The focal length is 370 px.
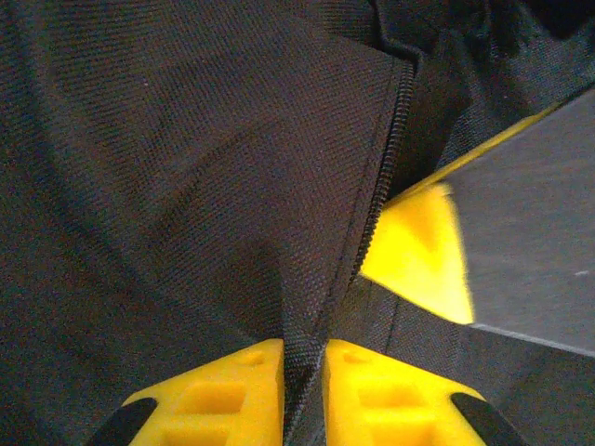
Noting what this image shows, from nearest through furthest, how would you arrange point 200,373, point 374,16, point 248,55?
1. point 200,373
2. point 248,55
3. point 374,16

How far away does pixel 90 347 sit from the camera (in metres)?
0.102

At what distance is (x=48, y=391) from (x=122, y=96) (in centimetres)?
8.5

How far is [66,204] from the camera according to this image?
3.57 inches

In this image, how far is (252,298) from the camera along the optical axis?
10.0 centimetres

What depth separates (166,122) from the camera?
3.60 inches

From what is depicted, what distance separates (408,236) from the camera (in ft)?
0.312

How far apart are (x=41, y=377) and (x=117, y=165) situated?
0.065 m

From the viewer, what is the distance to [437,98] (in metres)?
0.139

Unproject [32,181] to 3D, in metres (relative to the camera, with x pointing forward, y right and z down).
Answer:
(0.090, -0.066, -0.010)

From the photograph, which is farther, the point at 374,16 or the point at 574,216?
the point at 374,16

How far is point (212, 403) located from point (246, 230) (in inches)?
1.65

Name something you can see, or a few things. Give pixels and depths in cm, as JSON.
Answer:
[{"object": "zip", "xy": [390, 139], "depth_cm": 10.3}]

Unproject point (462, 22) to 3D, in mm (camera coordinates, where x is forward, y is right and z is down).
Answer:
(145, 66, -80)

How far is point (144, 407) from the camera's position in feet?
0.202

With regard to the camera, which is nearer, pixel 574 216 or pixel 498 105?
pixel 574 216

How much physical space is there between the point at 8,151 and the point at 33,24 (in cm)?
3.0

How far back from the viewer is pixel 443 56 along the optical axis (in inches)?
5.56
